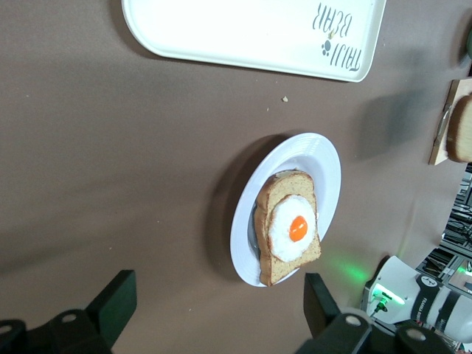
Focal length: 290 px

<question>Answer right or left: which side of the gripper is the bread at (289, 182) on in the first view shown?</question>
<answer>right</answer>
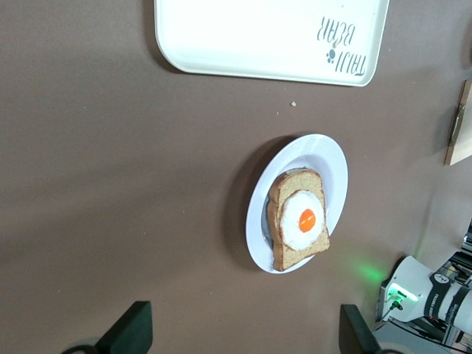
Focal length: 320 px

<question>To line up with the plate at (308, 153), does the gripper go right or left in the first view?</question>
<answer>right</answer>
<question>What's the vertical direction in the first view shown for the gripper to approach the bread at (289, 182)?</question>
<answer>up</answer>
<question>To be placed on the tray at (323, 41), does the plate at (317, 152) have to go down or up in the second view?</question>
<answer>up</answer>
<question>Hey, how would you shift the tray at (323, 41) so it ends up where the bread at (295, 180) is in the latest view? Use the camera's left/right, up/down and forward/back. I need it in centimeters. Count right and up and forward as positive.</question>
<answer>-3.7, -19.1, 2.6</answer>
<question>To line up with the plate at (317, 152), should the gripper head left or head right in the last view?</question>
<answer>right</answer>
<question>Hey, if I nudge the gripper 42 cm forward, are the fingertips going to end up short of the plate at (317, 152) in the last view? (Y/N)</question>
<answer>N</answer>
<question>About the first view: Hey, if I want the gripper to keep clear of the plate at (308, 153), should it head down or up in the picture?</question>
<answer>down</answer>
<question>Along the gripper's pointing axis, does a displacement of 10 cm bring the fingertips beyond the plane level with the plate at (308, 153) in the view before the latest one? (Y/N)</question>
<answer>N</answer>
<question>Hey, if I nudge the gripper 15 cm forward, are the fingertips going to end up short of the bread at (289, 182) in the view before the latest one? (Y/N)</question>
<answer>Y</answer>
